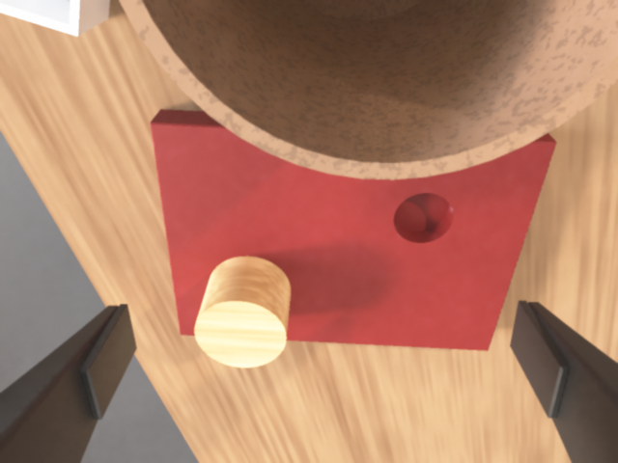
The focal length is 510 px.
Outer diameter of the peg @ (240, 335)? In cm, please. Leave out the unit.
3
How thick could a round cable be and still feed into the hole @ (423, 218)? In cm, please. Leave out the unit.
2
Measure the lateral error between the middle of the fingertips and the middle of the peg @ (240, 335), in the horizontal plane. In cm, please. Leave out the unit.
4
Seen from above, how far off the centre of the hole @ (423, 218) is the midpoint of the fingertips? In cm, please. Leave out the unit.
3
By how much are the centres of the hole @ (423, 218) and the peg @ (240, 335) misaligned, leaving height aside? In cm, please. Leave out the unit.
7
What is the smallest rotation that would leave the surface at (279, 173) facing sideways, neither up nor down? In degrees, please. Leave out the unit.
90
